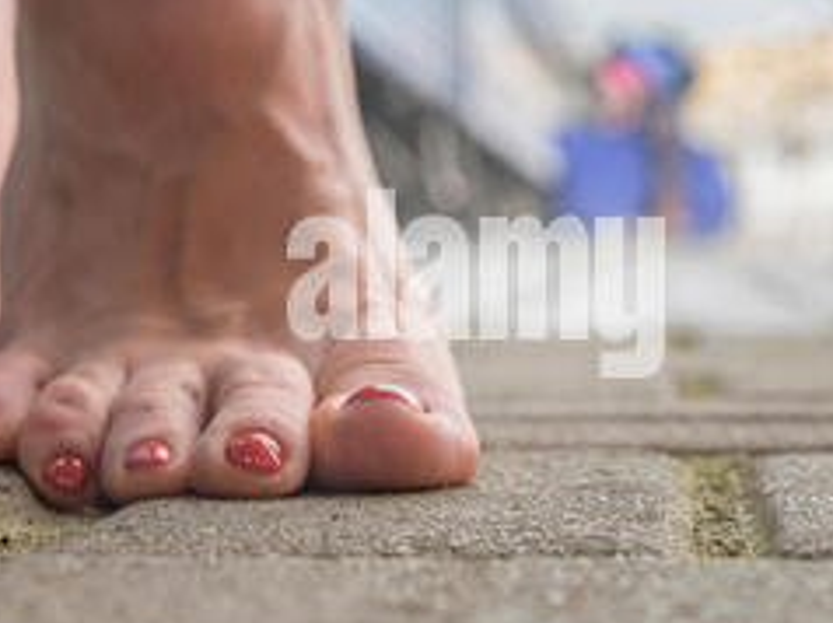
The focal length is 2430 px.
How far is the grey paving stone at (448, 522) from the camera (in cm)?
35.6
